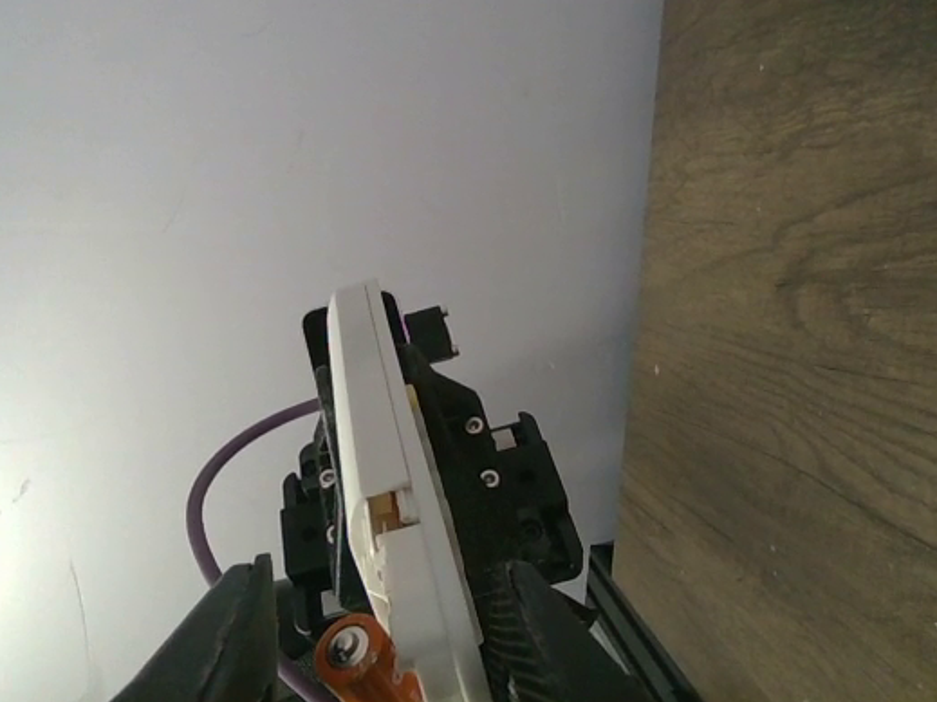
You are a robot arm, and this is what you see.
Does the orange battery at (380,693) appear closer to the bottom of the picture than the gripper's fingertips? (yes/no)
yes
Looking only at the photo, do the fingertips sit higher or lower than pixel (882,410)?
lower
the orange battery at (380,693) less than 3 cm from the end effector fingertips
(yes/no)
yes
